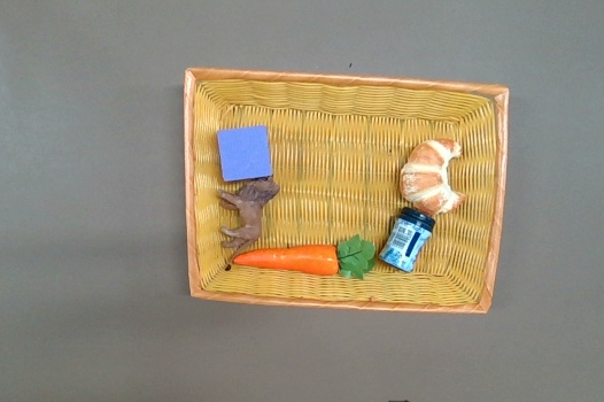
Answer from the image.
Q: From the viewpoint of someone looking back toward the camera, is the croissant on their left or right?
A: Left.
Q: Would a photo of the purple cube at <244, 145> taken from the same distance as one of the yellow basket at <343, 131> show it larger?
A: No.
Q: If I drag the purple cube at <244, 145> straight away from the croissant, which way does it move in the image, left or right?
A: Left.
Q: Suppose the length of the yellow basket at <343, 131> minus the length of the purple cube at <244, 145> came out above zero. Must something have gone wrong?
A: No.
